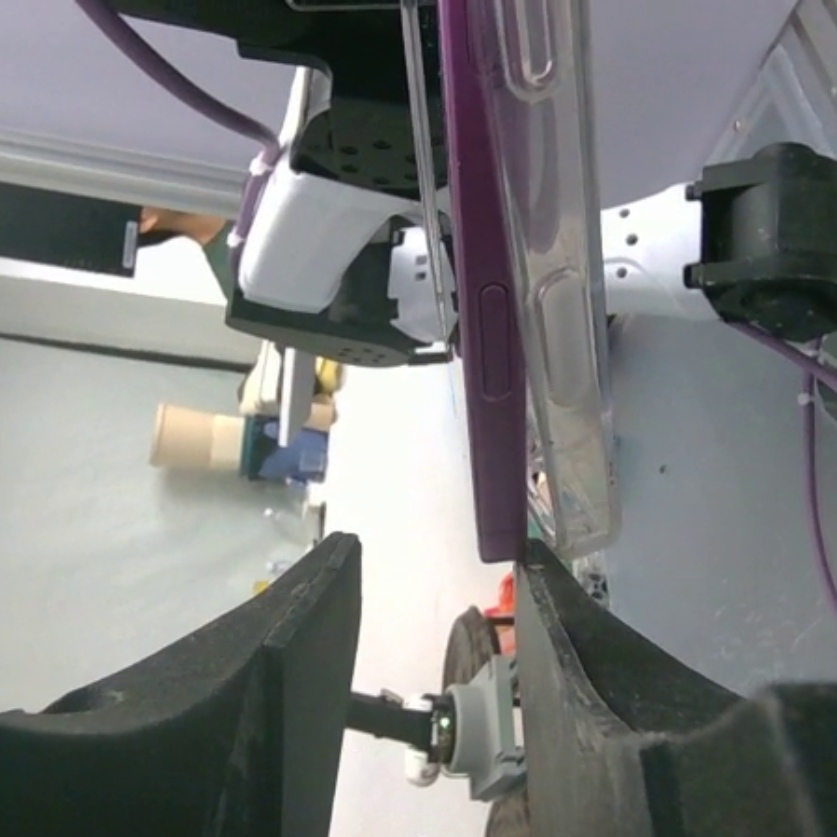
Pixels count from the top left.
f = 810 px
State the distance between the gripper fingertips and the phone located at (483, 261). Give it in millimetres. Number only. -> 62
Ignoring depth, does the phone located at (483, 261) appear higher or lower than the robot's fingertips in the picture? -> higher
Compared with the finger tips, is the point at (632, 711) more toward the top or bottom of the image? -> bottom
